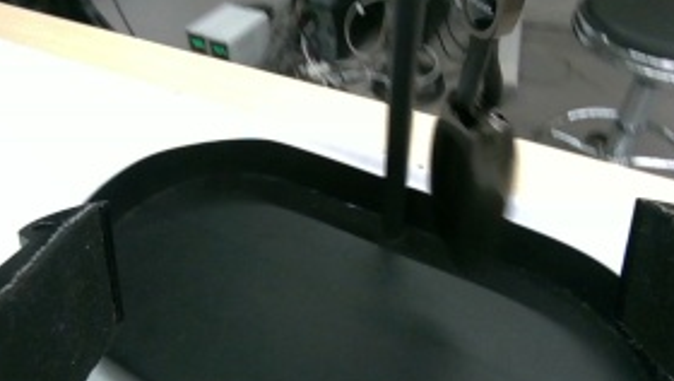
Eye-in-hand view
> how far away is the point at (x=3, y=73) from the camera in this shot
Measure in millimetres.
Around 433 mm.
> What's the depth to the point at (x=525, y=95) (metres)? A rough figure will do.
Looks like 1.65 m.
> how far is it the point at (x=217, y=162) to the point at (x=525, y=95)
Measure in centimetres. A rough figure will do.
Around 151 cm.
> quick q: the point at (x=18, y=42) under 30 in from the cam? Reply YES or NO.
YES
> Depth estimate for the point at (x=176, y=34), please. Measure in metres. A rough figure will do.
The depth is 1.84 m.
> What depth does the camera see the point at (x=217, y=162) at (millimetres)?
Approximately 322 mm.
